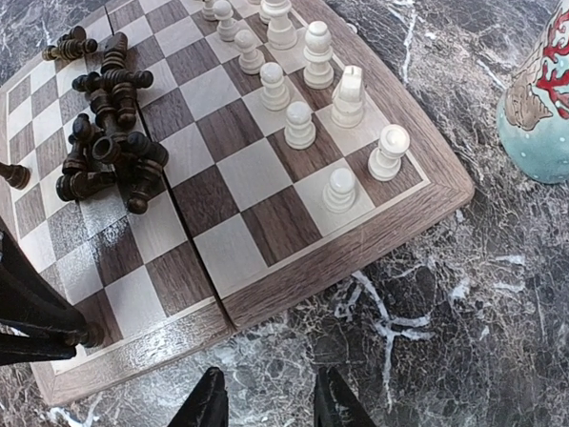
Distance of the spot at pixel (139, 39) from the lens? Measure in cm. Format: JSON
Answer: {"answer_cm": 20.0}
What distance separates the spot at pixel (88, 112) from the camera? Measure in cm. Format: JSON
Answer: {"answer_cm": 18.9}
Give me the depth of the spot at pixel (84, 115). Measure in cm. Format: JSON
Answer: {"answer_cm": 17.6}
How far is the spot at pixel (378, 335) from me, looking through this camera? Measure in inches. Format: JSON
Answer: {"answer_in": 6.5}
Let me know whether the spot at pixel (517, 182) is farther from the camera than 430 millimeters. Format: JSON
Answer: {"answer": false}
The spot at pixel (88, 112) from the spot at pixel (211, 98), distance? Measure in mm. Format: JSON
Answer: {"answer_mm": 92}
